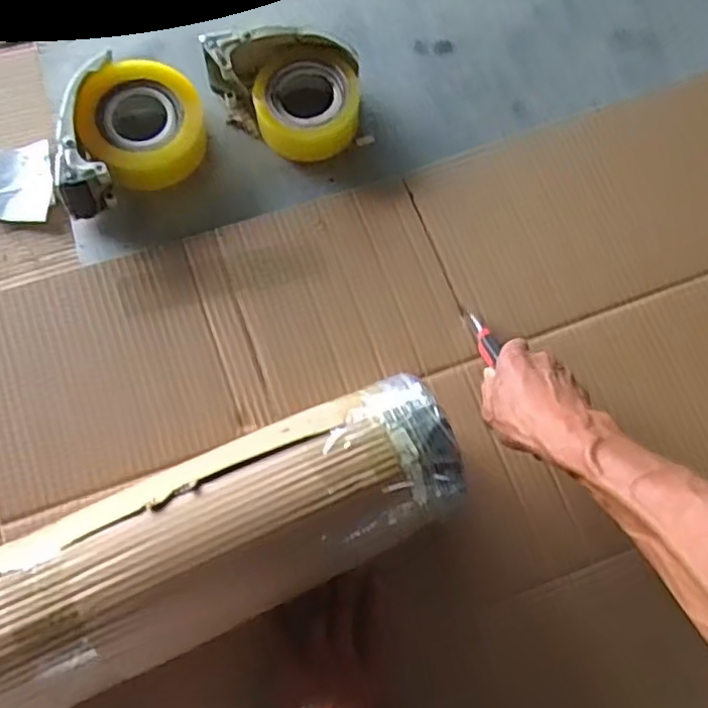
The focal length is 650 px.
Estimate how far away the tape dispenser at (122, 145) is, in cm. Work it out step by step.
Opposite edges: (104, 51), (102, 211)
Actual span ≈ 16.1 cm
Span in the image = √((104 − 102)² + (211 − 51)²) = 160 px
Depth = focal length × actual span ÷ span in the image = 650 × 16.1 ÷ 160 = 65.4 cm
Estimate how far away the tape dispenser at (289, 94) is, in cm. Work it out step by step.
Opposite edges: (210, 87), (360, 87)
Actual span ≈ 15.9 cm
Span in the image = 360 − 210 = 150 px
Depth = focal length × actual span ÷ span in the image = 650 × 15.9 ÷ 150 = 68.9 cm
